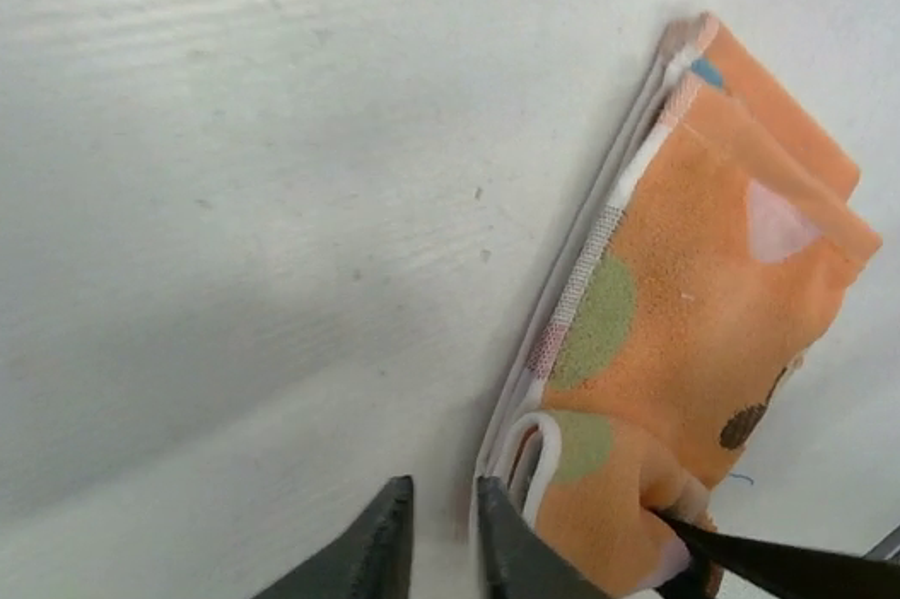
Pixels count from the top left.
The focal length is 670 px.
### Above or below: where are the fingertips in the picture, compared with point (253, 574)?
Above

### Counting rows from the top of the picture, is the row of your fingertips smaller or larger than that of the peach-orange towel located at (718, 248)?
Larger

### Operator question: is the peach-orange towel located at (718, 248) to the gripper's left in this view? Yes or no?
No

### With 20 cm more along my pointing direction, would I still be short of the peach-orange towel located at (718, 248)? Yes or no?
No

